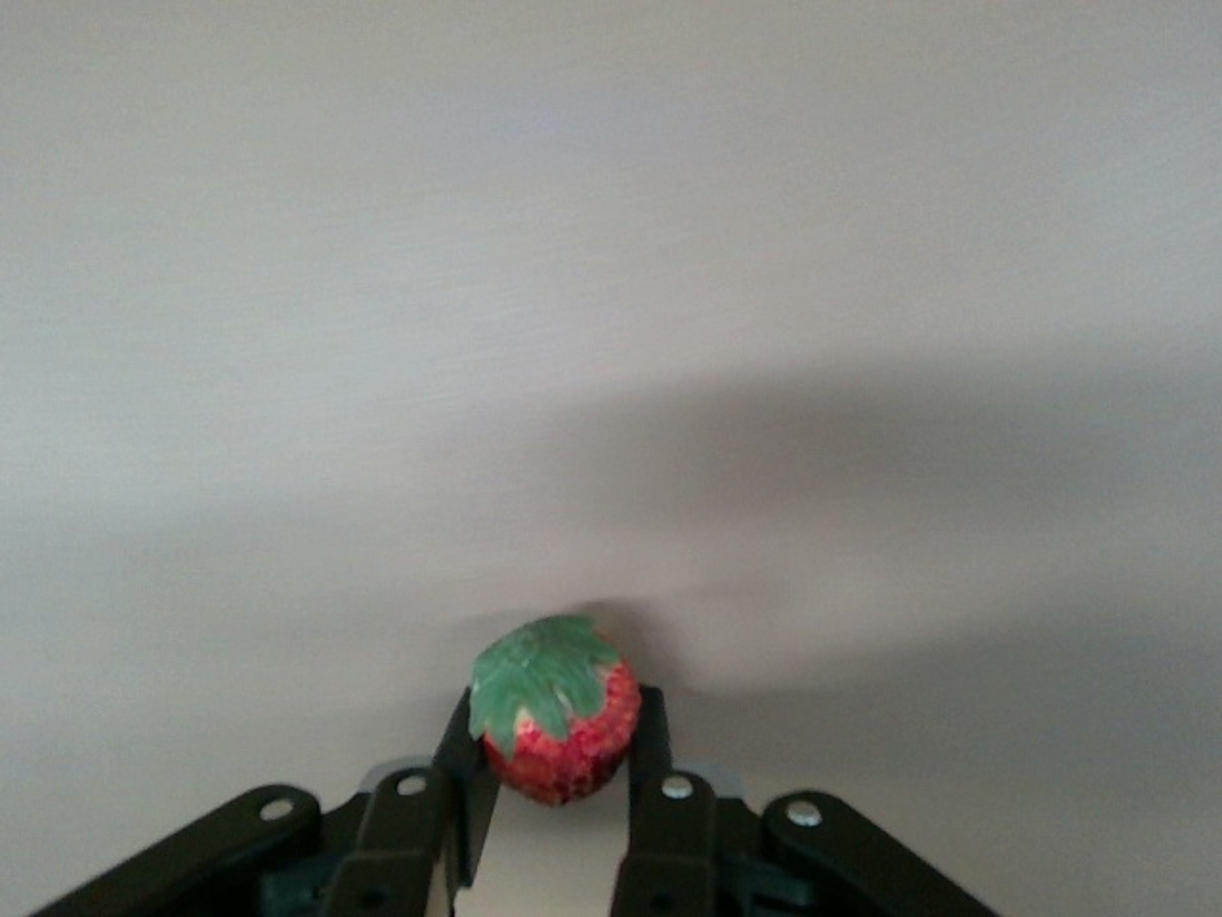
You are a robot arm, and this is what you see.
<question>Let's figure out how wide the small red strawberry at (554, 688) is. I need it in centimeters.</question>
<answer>2.9 cm</answer>
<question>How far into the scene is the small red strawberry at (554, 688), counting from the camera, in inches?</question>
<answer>5.1 in</answer>
